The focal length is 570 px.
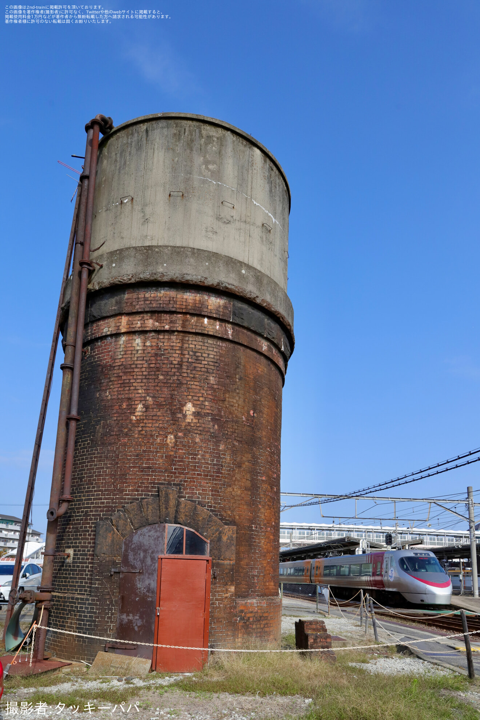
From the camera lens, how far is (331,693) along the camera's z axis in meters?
8.03

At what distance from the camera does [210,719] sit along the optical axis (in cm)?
708

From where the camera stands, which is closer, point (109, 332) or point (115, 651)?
point (115, 651)

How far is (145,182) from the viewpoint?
40.3 feet

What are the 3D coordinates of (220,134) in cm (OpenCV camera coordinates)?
(-43, -505, 1273)

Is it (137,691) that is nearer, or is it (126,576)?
(137,691)

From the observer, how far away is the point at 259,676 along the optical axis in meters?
8.77

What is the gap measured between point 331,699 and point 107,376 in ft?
22.6

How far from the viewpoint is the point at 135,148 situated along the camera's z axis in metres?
12.5

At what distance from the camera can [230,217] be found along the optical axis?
12.5m

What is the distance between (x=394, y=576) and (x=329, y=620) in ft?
21.0

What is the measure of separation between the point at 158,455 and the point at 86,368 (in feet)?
8.48

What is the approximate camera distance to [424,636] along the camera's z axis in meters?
15.6

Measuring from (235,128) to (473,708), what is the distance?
38.4 feet

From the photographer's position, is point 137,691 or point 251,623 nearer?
point 137,691

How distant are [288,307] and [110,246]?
4447mm

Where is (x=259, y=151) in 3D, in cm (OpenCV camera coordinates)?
(47, -494, 1344)

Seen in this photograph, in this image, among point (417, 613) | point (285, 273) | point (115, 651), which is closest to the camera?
point (115, 651)

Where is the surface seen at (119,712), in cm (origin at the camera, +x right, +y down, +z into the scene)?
(-152, 448, 721)

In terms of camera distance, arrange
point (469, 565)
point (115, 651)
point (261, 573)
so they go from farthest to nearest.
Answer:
point (469, 565) → point (261, 573) → point (115, 651)

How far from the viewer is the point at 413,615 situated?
21469 mm

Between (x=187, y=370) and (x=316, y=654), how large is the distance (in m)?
5.81

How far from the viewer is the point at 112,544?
33.7 feet
